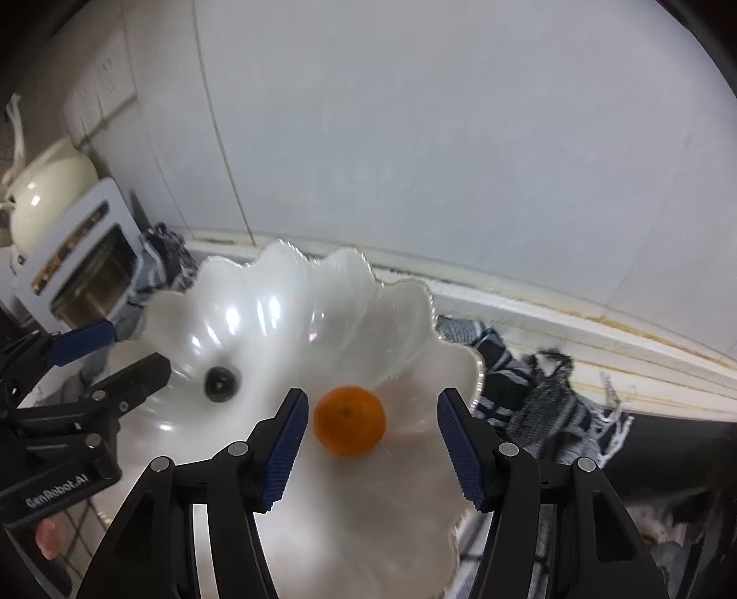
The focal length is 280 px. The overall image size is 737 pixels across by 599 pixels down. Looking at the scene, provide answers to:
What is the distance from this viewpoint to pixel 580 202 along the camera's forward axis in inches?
5.29

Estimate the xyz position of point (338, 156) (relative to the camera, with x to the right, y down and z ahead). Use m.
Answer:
(-0.024, -0.109, 0.171)

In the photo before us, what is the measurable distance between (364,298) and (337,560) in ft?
0.611

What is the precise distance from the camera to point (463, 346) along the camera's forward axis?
0.160m

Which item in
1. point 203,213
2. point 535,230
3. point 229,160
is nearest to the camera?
point 535,230

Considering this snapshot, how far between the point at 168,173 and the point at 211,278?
14.4 cm

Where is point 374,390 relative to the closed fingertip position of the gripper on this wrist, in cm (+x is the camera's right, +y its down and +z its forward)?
(0.0, 1.8, 7.6)

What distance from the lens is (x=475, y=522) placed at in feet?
0.469

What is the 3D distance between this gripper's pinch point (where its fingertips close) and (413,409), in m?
0.066

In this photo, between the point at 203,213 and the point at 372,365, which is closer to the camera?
the point at 372,365

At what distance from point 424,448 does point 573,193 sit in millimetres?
188

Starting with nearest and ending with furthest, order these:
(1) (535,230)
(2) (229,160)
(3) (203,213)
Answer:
(1) (535,230), (2) (229,160), (3) (203,213)

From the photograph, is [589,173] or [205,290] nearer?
[589,173]

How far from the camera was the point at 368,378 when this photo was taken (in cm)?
21.1

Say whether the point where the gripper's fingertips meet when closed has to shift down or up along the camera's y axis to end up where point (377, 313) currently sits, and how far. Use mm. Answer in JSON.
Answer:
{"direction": "up", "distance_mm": 39}

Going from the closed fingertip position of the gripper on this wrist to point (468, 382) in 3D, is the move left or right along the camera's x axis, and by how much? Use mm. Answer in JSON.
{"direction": "right", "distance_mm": 53}

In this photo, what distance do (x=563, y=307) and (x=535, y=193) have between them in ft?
0.353

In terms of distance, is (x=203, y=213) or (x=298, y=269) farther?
(x=203, y=213)

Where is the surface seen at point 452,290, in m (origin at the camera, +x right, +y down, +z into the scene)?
(0.064, -0.022, 0.224)

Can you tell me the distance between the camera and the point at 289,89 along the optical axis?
13.5 cm

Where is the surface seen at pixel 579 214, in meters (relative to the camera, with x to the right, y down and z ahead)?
(0.135, -0.067, 0.140)

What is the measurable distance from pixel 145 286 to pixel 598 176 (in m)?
0.435

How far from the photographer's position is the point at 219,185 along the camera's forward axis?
0.708 ft

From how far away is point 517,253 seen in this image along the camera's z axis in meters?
0.185

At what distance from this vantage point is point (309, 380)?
214mm

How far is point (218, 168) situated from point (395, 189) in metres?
0.161

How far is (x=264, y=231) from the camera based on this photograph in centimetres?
24.9
